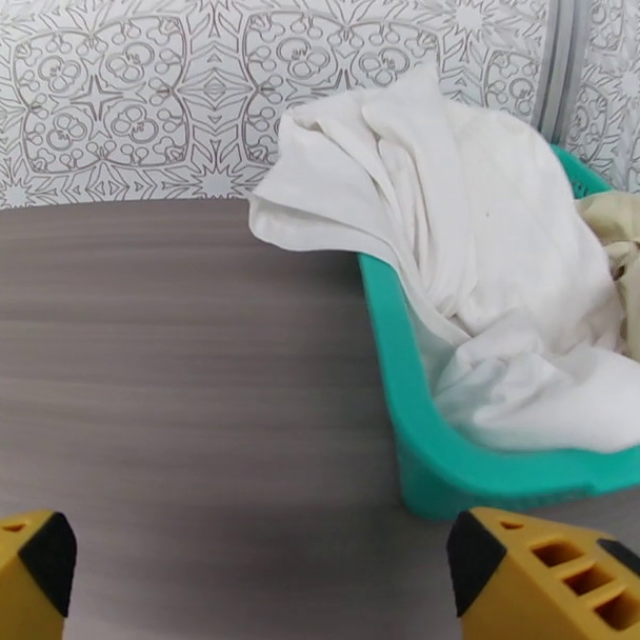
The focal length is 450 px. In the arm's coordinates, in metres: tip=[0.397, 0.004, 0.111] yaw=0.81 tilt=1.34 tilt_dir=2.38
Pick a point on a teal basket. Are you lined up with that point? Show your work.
Teal basket: at (450, 474)
Spot straight below the gripper: (278, 622)
Error right in the image: about 0.042 m
Error up in the image: about 0.015 m
Image right, in the arm's axes = (cos(yaw), sin(yaw)) = (cos(0.81), sin(0.81)) = (0.689, 0.724)
Image up, in the arm's axes = (-sin(yaw), cos(yaw)) = (-0.724, 0.689)
Move = error right * image right + error up * image up = 0.042 * (0.689, 0.724) + 0.015 * (-0.724, 0.689) = (0.018, 0.041) m
Goal = tip + move = (0.397, 0.004) + (0.018, 0.041) = (0.415, 0.045) m
Length of the move = sqrt(0.018^2 + 0.041^2) = 0.045 m
Lined up (within 0.02 m)? 0.045 >= 0.02, so no
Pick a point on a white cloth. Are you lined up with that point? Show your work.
White cloth: at (446, 190)
Spot straight below the gripper: (278, 622)
Error right in the image: about 0.090 m
Error up in the image: about 0.170 m
Image right, in the arm's axes = (cos(yaw), sin(yaw)) = (cos(0.81), sin(0.81)) = (0.689, 0.724)
Image up, in the arm's axes = (-sin(yaw), cos(yaw)) = (-0.724, 0.689)
Move = error right * image right + error up * image up = 0.090 * (0.689, 0.724) + 0.170 * (-0.724, 0.689) = (-0.061, 0.182) m
Goal = tip + move = (0.397, 0.004) + (-0.061, 0.182) = (0.336, 0.186) m
Length of the move = sqrt((-0.061)^2 + 0.182^2) = 0.192 m
Lined up (within 0.02 m)? 0.192 >= 0.02, so no
